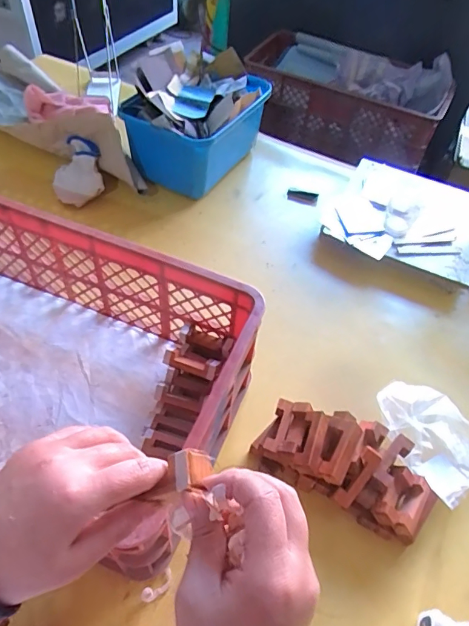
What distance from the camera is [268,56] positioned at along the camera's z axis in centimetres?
147.2

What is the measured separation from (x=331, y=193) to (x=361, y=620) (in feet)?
2.522

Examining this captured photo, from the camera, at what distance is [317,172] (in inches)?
39.88

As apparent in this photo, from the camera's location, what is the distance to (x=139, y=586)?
0.503 metres

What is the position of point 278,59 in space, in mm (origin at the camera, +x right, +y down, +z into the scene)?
(148, -852, 1480)

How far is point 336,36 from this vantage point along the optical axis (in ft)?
4.988

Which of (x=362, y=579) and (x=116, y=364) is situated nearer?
(x=362, y=579)

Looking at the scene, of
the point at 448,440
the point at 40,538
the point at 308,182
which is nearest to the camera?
the point at 40,538

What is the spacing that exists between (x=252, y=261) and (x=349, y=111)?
2.500 ft

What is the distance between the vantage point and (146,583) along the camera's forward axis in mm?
503

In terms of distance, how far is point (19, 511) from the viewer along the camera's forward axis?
0.735ft

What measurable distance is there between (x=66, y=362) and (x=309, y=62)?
131.9cm

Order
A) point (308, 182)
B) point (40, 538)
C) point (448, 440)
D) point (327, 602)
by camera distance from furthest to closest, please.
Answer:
1. point (308, 182)
2. point (448, 440)
3. point (327, 602)
4. point (40, 538)

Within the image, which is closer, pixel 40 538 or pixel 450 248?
pixel 40 538

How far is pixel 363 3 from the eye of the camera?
142.5 centimetres

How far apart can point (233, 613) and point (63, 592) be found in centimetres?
38.4

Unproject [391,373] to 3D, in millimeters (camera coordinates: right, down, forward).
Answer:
(262, 100, 732)

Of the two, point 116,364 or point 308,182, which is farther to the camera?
point 308,182

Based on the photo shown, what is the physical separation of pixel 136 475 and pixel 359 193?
0.828 meters

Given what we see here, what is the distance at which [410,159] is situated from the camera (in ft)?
4.347

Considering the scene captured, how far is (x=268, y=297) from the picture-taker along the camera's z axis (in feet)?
2.581

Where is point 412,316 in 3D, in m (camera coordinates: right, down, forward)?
(0.322, 0.007, 0.793)

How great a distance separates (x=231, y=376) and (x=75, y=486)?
267mm
